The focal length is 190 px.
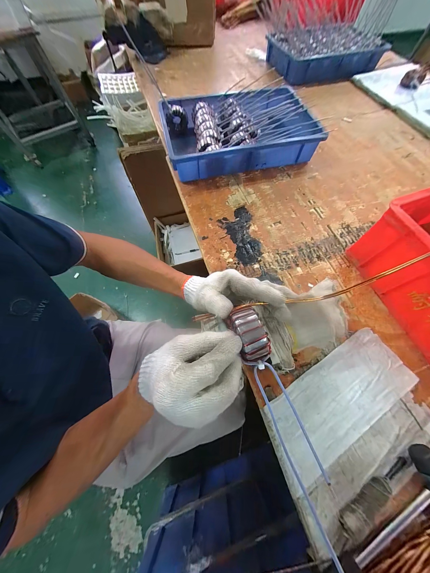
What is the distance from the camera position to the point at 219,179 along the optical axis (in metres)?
0.540

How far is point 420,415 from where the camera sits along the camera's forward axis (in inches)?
12.62

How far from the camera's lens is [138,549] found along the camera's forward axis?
31.72 inches

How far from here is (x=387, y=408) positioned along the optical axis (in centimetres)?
32.4

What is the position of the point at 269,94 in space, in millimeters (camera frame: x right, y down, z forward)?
(172, -601, 585)

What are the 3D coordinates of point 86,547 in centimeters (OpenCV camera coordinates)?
(-57.8, 117.3, 83.8)

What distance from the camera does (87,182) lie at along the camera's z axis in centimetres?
162.6

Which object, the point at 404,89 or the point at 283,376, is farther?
the point at 404,89

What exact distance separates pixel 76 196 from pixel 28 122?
3.197 ft

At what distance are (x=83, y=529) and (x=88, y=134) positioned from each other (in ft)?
8.894

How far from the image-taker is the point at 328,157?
613 millimetres

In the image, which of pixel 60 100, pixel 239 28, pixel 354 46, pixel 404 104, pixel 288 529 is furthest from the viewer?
pixel 60 100

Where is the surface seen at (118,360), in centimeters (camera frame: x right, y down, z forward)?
(-23.5, 18.1, 45.6)

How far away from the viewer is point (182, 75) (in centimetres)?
81.1

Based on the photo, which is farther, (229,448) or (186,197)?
(229,448)

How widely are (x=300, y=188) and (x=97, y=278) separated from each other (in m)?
1.313

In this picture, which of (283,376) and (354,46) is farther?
(354,46)

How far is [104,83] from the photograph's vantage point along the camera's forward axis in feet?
4.190

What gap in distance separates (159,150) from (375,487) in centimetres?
101.5

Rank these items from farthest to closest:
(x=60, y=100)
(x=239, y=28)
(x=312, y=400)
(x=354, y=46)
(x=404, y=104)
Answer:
(x=60, y=100), (x=239, y=28), (x=354, y=46), (x=404, y=104), (x=312, y=400)

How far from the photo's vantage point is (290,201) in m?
0.520

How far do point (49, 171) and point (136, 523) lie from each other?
252.8cm

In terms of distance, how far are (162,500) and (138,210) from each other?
183.3cm
